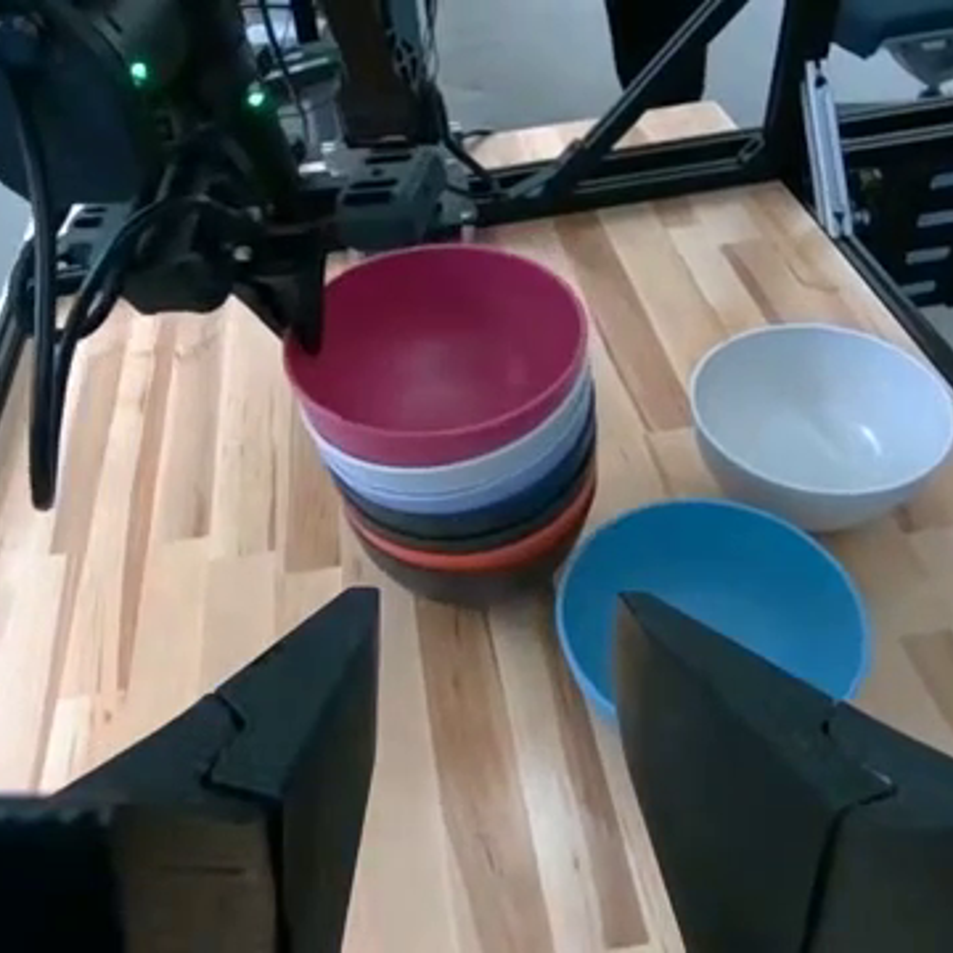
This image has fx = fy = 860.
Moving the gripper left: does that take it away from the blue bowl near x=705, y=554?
Yes.
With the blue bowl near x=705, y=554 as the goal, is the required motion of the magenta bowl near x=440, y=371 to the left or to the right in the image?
right
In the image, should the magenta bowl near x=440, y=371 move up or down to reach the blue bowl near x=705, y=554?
down
